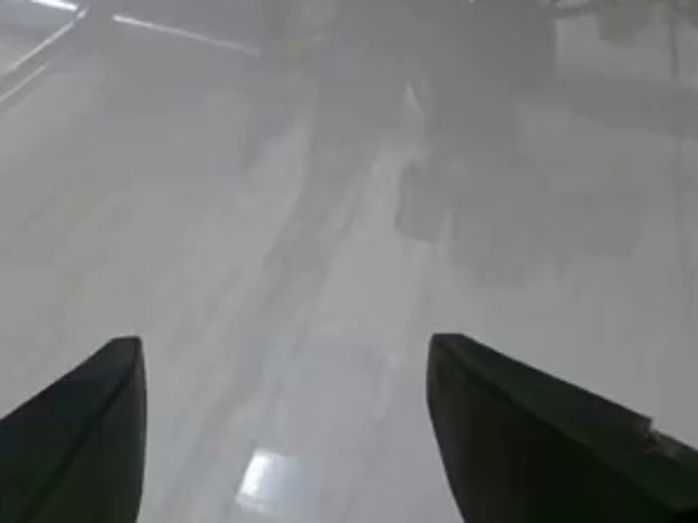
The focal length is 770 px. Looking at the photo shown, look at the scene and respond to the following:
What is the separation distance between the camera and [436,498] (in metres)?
0.22

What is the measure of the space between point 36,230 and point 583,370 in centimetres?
20.1

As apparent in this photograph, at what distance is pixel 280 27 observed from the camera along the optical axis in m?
0.46

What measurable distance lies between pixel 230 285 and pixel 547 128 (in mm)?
211

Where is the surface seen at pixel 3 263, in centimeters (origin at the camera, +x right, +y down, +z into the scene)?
(-12.4, 0.1, 26.0)

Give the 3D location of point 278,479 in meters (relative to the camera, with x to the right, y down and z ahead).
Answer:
(-0.020, 0.060, 0.212)

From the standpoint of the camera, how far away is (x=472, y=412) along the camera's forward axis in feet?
0.31

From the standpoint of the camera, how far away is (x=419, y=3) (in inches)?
20.73

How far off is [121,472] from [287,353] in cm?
16.5

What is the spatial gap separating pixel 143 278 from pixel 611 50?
358 millimetres

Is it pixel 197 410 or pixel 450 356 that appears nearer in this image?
pixel 450 356

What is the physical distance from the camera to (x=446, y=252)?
0.31 metres

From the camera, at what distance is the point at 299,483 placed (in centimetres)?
21.2

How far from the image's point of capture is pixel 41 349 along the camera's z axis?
23.2 centimetres

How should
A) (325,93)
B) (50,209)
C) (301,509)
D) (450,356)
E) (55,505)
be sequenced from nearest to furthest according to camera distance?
(55,505)
(450,356)
(301,509)
(50,209)
(325,93)

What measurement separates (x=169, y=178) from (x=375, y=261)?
0.10 metres

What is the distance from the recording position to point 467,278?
0.30 meters

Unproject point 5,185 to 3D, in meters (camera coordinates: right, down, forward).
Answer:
(-0.141, -0.031, 0.298)

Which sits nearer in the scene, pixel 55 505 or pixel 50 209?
pixel 55 505

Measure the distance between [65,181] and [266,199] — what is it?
85mm

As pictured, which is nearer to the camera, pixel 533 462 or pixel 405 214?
pixel 533 462

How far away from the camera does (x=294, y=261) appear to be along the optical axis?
0.946ft

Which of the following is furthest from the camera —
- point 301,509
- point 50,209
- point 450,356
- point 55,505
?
point 50,209
